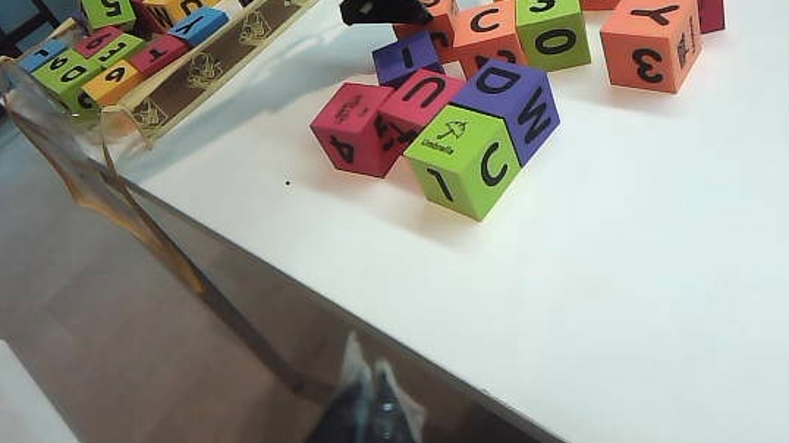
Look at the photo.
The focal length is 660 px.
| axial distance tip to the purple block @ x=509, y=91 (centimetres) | 34.0 |
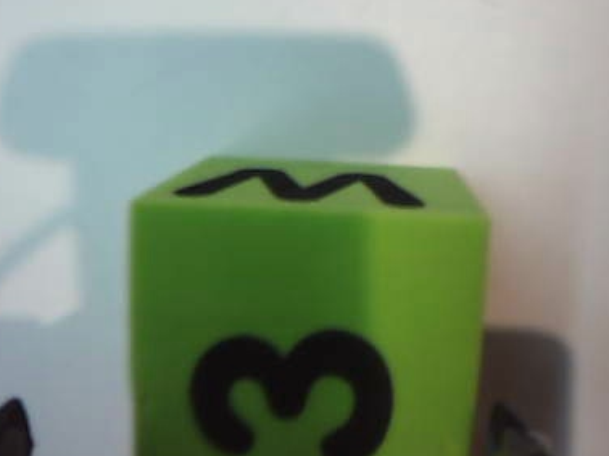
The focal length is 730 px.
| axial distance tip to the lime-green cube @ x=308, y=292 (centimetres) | 1.5 |
